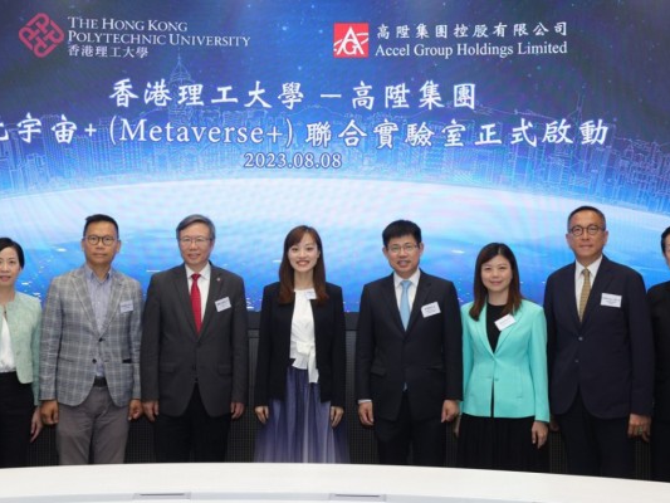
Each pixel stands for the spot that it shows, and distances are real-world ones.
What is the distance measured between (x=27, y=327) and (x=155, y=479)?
7.31ft

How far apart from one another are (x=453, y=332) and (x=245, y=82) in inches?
84.7

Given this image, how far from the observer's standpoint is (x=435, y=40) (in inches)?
213

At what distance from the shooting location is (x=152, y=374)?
4.38 meters

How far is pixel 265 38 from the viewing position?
17.8 feet

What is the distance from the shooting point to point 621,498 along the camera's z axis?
90.8 inches

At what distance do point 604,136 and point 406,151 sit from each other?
1204mm

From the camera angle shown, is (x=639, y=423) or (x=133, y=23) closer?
(x=639, y=423)

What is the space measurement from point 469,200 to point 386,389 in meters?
1.57

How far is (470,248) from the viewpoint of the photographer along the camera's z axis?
17.6 ft

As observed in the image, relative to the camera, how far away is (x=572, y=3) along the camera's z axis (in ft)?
17.7

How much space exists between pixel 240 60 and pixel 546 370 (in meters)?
2.66

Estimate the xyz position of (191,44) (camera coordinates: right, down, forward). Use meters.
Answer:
(-0.90, -1.29, 5.40)

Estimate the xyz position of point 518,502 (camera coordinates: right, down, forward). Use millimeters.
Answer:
(472, 646, 2255)

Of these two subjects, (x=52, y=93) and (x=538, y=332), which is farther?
(x=52, y=93)

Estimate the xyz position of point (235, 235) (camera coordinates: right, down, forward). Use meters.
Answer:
(-0.62, -0.10, 5.40)

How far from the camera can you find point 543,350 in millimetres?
4226

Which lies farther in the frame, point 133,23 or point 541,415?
point 133,23

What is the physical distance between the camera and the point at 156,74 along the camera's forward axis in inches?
212

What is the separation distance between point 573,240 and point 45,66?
3323 mm

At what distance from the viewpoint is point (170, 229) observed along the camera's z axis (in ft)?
17.7
